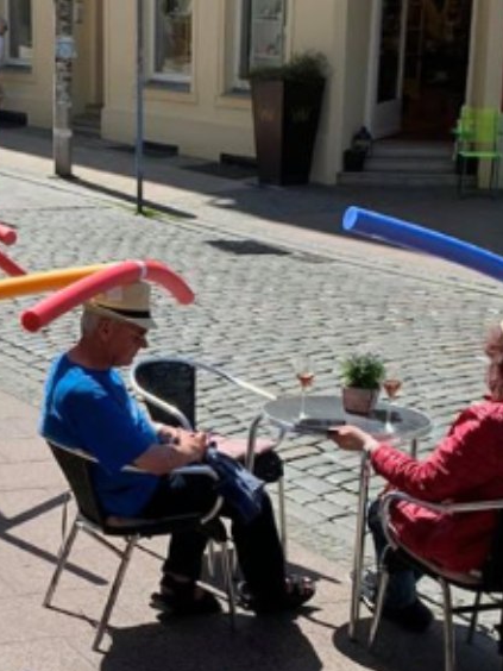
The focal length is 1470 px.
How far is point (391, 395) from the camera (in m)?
5.83
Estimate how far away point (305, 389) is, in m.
5.91
